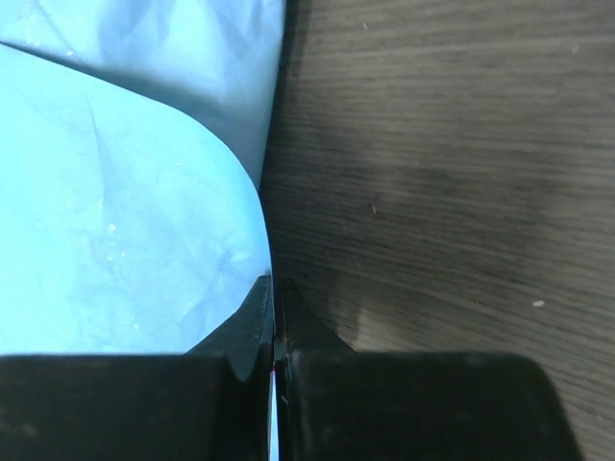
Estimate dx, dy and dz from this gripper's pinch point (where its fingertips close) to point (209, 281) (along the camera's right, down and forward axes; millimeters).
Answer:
(-30, 2, 27)

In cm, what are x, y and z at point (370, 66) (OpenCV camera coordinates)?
(1.9, -5.0, 12.8)

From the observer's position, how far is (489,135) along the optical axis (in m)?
0.114

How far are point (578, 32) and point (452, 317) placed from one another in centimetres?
8.1

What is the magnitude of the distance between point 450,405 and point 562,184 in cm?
9.6

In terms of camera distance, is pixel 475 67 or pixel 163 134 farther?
pixel 163 134

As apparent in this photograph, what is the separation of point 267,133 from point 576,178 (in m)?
0.097

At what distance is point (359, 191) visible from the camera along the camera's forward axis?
139 mm

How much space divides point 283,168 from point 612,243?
0.327 feet

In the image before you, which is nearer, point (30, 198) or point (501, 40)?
point (501, 40)

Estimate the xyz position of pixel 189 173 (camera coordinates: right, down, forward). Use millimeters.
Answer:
(-47, -23, 164)

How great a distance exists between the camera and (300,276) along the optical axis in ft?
0.524

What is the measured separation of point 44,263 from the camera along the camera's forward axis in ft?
0.745

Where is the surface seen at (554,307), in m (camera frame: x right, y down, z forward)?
(0.066, 0.021, 0.114)

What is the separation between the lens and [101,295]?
0.695 feet

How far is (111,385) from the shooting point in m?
0.031

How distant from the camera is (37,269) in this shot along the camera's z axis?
0.231 meters

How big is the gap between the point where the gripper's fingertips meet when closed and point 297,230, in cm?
2.3

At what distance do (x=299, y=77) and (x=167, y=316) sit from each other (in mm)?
124

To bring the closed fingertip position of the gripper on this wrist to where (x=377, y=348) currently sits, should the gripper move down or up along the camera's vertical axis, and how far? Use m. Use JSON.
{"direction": "down", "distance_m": 0.022}

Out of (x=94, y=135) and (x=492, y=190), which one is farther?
(x=94, y=135)

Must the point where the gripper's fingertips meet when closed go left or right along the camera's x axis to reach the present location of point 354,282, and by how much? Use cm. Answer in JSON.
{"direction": "right", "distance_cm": 2.8}

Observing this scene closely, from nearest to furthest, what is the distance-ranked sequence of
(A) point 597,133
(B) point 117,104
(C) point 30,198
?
(A) point 597,133 < (B) point 117,104 < (C) point 30,198

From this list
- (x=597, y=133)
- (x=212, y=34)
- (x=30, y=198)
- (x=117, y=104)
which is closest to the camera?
(x=597, y=133)

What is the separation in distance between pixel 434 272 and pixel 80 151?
165 mm

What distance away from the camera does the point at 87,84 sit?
17.6 centimetres

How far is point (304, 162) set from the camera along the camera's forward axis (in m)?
0.148
